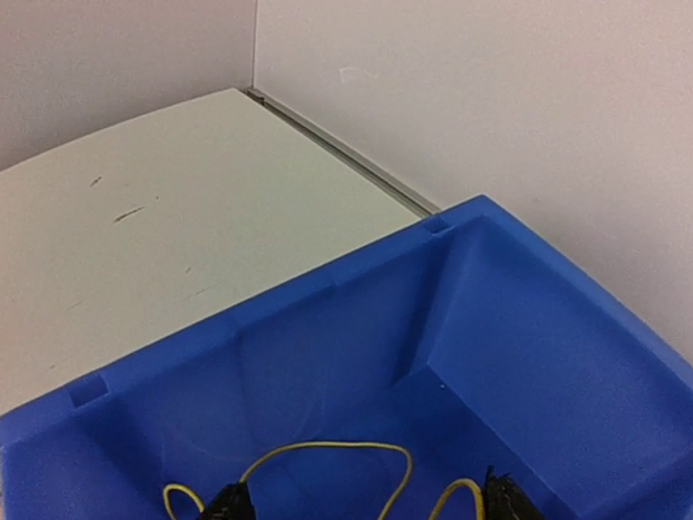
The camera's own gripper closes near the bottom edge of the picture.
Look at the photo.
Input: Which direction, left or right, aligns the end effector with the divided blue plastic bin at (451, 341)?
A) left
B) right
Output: B)
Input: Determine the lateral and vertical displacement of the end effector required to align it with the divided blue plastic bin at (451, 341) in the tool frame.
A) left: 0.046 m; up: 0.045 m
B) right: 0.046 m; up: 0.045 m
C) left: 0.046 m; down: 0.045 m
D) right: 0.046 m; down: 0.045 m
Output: D)
